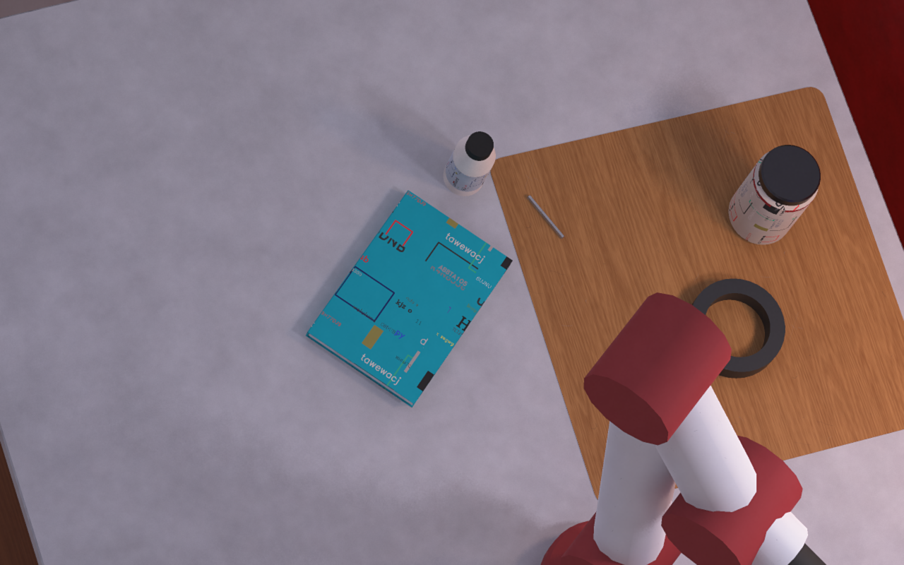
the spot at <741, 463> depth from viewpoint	3.42 m
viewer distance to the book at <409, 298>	3.94 m
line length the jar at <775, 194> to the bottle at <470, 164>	0.34 m
